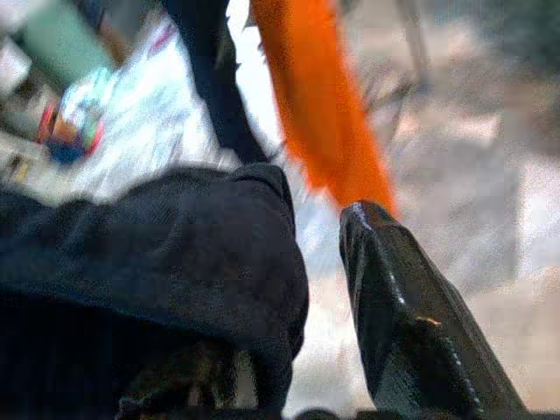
What distance separates the surface at column 498, row 268 from the camera?
(1) 317 mm
(2) 213 mm
(3) 471 mm
(4) 700 mm
Answer:
(4) 700 mm
Tell me which of the surface at column 395, row 328 and the surface at column 436, row 174 sits nearer to the lens.
(1) the surface at column 436, row 174
(2) the surface at column 395, row 328
Answer:
(2) the surface at column 395, row 328
What's the camera depth reading for the surface at column 530, row 241?
(1) 359 mm
(2) 183 mm
(3) 707 mm
Answer:
(3) 707 mm
